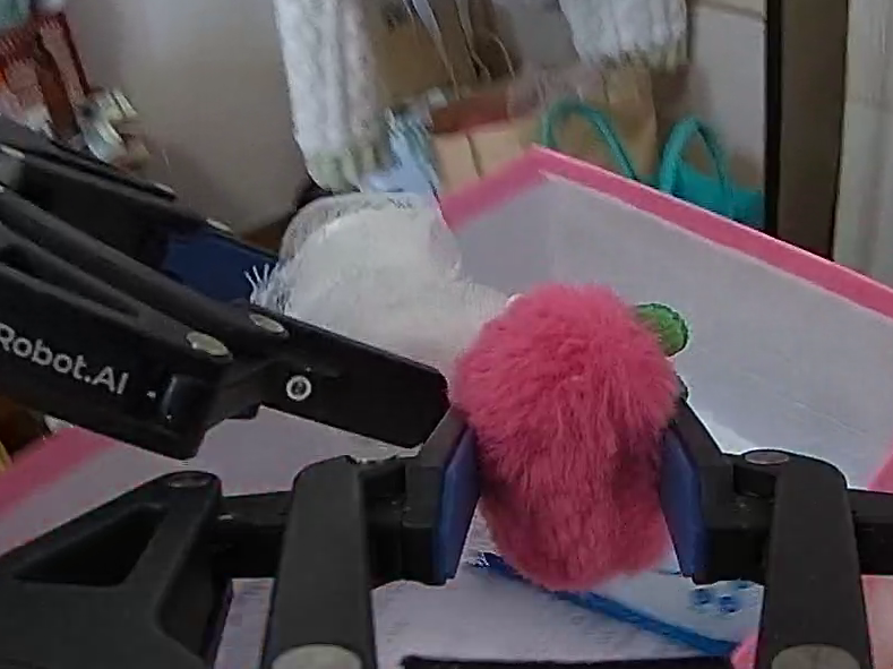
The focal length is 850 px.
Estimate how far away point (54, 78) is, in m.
1.04
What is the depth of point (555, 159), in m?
0.37
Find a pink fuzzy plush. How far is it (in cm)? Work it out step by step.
Position in the image: (565, 389)
Edge pixels: (535, 288), (618, 575)
Size in the image = √((618 − 535)² + (575 − 288)²) = 299 px
Real size ≈ 4.8 cm
Depth = focal length × real size ÷ size in the image = 850 × 4.8 ÷ 299 = 13.6 cm
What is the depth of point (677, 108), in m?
1.34
